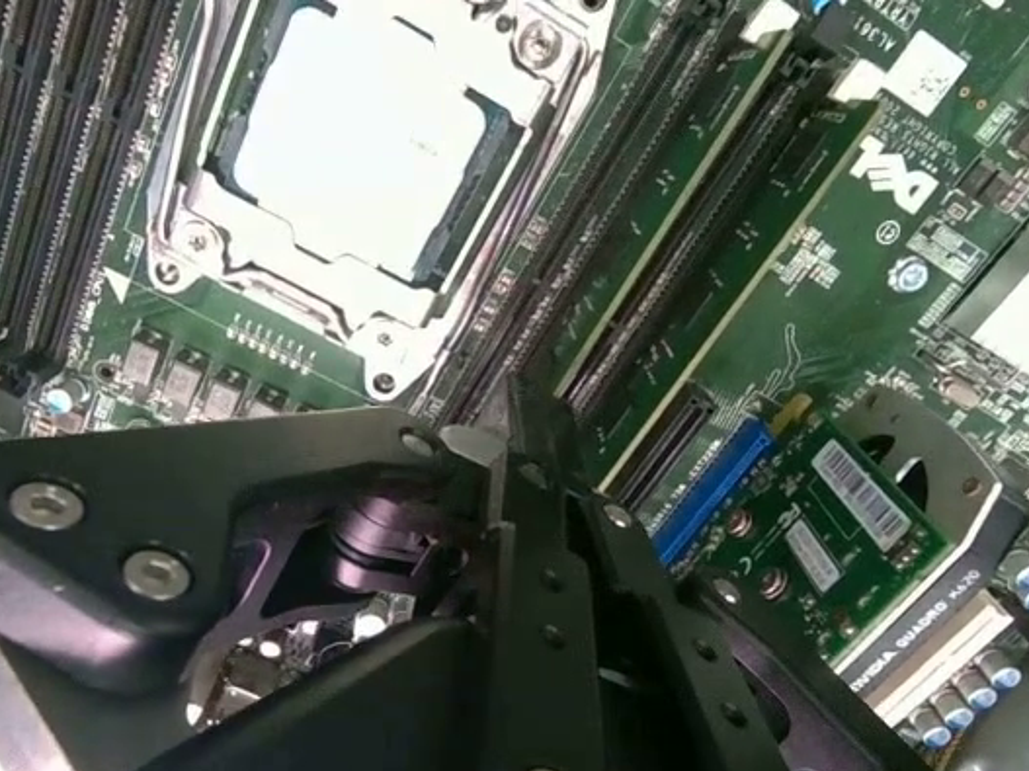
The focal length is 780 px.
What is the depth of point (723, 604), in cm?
11.8
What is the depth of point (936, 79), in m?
0.156
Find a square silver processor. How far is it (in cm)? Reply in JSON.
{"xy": [383, 137], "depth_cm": 15.8}
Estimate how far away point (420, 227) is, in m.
0.167
